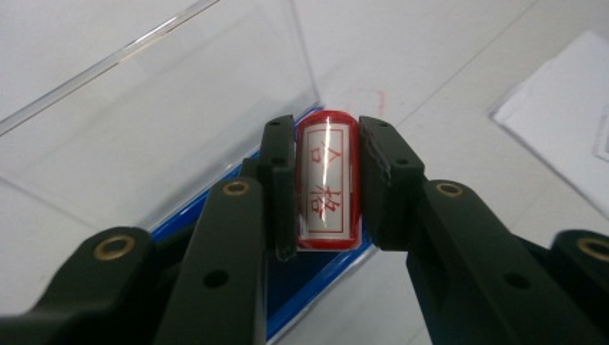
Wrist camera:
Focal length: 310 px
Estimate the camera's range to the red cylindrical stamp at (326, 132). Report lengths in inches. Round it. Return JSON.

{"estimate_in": 4}

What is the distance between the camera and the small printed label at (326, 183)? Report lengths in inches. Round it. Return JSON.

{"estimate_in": 4}

